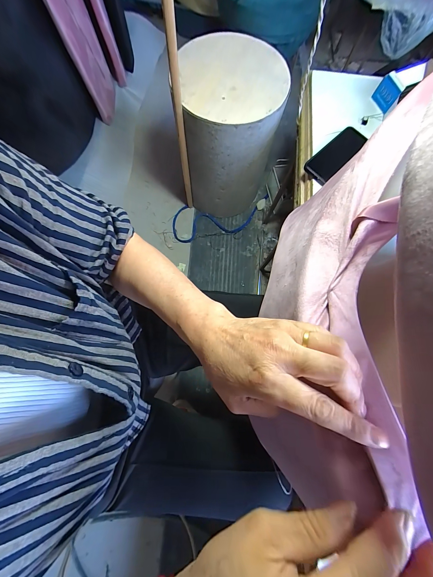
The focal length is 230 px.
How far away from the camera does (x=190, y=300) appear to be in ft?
0.778

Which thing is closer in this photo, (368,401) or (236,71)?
(368,401)

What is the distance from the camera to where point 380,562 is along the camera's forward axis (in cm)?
10.3

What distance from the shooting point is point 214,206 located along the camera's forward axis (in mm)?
890

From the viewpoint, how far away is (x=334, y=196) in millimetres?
232

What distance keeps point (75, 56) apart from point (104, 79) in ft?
0.466

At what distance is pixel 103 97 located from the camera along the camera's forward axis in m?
0.718

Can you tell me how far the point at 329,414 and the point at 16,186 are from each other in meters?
0.259

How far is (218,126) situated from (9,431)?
2.080 feet

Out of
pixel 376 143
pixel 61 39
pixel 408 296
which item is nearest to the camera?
pixel 408 296

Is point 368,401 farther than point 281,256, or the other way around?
point 281,256

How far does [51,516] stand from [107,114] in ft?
3.195

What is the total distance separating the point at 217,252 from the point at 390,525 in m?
0.850

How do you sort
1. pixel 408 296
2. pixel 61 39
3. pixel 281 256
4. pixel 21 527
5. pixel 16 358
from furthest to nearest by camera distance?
pixel 61 39 → pixel 281 256 → pixel 21 527 → pixel 16 358 → pixel 408 296

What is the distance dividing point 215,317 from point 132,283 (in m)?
0.117

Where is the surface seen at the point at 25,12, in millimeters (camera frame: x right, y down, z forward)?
(-384, -556, 466)

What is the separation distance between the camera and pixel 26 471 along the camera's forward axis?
0.150 meters

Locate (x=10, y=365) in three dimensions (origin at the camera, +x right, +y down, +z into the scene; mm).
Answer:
(-111, 41, 125)

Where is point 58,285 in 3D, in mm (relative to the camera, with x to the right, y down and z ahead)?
(-130, -2, 190)

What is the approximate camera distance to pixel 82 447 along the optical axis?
0.181 m

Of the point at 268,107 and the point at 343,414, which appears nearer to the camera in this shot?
the point at 343,414

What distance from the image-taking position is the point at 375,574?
10.0 cm

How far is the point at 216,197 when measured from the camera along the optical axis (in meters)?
0.839
